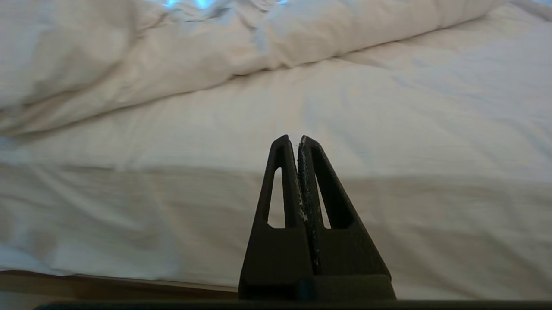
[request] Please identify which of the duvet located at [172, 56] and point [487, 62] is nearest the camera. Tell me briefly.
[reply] The duvet located at [172, 56], it seems.
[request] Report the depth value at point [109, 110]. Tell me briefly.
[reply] Around 14.9 inches.
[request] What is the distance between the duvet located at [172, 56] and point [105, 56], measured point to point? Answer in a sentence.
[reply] It's about 3.3 inches.
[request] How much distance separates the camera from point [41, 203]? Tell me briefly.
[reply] Around 15.7 inches.
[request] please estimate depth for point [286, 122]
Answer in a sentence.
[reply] I'd say 14.5 inches.
